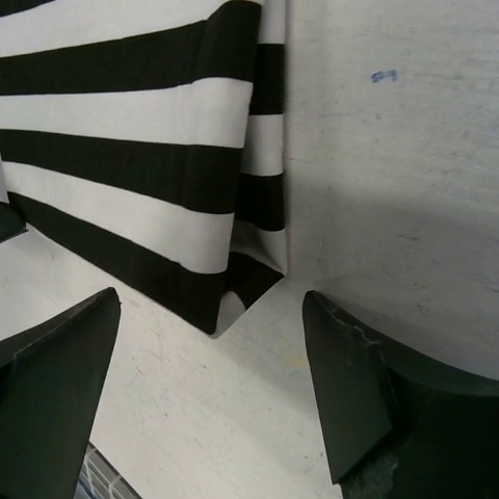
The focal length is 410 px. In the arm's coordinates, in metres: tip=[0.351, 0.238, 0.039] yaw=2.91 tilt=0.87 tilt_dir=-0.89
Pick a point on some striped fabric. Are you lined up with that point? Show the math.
Striped fabric: pixel (138, 109)
Spot straight below the gripper: (210, 301)
Offset right in the image ≈ -0.052 m
Offset up in the image ≈ 0.064 m
Image right, in the arm's axes = (cos(yaw), sin(yaw)) = (cos(2.91), sin(2.91)) = (-0.973, 0.230)
Image up, in the arm's axes = (-sin(yaw), cos(yaw)) = (-0.230, -0.973)
Move = offset right · image right + offset up · image up = -0.052 · (-0.973, 0.230) + 0.064 · (-0.230, -0.973) = (0.036, -0.074) m
New position = tip + move = (0.351, 0.238) + (0.036, -0.074) = (0.387, 0.164) m
Distance to move = √(0.036² + (-0.074)²) = 0.082 m
Lined up (within 0.02 m)? 0.082 ≥ 0.02, so no
